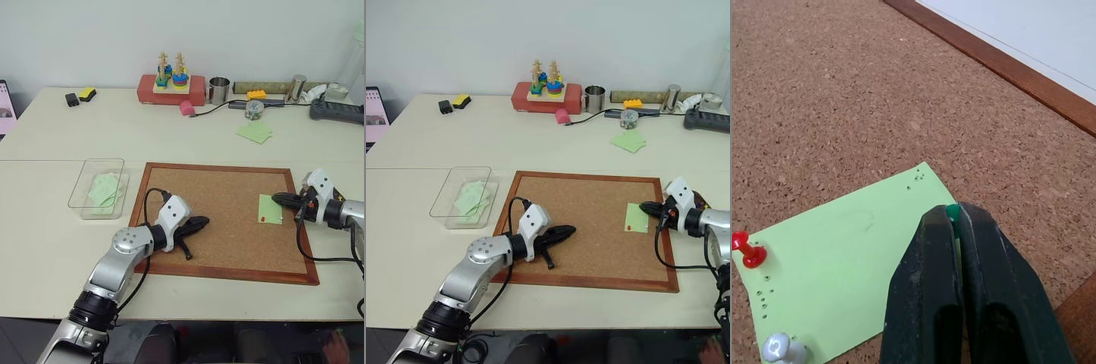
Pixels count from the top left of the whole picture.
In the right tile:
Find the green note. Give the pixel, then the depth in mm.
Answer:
[848,273], 101 mm

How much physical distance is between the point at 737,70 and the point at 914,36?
113 mm

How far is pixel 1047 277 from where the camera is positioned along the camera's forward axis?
0.314 feet

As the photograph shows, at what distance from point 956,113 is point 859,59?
7.7cm

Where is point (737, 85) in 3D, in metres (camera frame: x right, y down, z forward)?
(-0.100, -0.055, 0.169)

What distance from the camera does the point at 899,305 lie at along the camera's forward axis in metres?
0.060

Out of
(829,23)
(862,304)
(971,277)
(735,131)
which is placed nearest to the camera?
(971,277)

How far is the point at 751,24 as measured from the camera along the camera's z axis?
21.5 cm

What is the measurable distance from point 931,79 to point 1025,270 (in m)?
0.129

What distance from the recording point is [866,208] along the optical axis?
0.116 m

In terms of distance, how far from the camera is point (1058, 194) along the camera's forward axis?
115mm

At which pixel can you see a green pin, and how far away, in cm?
[951,211], 9.2 cm

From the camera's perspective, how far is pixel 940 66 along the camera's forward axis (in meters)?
0.175

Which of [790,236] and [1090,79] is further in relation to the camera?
[1090,79]

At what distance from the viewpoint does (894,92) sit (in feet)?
0.531

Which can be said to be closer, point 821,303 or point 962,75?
point 821,303

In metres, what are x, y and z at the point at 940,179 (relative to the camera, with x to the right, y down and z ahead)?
(0.011, -0.001, 0.123)

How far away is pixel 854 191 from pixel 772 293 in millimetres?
46

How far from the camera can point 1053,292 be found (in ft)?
0.304
